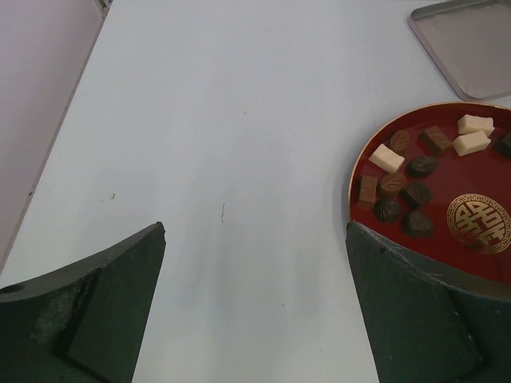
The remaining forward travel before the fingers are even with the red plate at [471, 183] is 15.9 centimeters.
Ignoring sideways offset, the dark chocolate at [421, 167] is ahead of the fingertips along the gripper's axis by 17.3 centimeters.
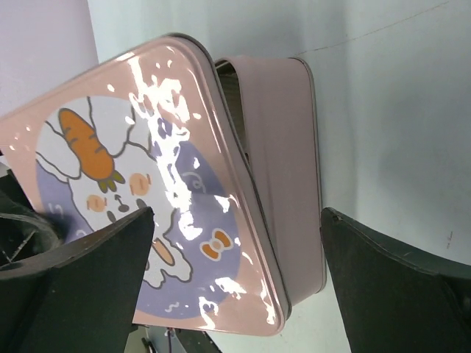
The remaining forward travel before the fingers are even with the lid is 3.8 centimeters.
